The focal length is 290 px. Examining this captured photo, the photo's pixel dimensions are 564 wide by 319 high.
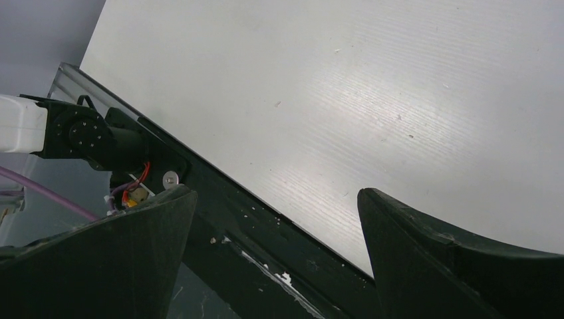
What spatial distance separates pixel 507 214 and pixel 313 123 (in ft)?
0.659

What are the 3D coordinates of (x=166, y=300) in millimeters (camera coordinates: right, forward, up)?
(-46, 115, -58)

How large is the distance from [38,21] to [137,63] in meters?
0.205

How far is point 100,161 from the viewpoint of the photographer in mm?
358

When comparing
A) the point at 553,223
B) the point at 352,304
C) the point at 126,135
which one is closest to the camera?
the point at 553,223

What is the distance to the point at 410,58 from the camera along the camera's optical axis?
0.291 m

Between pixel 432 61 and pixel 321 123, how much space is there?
12.7 cm

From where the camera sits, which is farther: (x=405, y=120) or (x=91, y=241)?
(x=405, y=120)

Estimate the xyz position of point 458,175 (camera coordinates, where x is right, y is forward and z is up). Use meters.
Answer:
(0.167, 0.265, -0.016)

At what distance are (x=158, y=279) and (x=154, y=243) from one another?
15 mm

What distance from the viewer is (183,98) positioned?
0.418m

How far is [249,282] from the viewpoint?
347mm

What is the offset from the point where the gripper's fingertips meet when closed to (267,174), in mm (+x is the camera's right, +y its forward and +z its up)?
(-13, 202, -2)

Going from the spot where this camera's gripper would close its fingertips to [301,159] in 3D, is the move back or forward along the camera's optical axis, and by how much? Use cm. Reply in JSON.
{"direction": "forward", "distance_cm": 18.4}

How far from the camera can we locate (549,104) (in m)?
0.241

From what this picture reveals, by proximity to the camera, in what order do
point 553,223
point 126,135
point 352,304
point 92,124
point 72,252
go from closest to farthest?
point 72,252
point 553,223
point 352,304
point 92,124
point 126,135

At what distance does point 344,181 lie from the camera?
0.311m

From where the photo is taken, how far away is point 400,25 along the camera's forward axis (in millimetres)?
297

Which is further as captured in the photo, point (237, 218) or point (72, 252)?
point (237, 218)

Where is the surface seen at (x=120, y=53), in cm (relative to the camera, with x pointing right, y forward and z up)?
(-27.4, 48.7, 18.0)

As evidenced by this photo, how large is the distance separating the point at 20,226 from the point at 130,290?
69.4cm

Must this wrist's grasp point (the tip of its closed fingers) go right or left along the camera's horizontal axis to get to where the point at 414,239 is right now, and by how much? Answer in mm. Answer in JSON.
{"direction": "right", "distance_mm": 44}

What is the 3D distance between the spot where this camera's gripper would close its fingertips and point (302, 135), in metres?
0.193

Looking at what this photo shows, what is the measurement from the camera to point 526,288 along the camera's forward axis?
5.1 cm

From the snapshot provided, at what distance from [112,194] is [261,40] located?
338 mm

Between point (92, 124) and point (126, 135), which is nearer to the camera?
point (92, 124)

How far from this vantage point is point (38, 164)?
571 mm
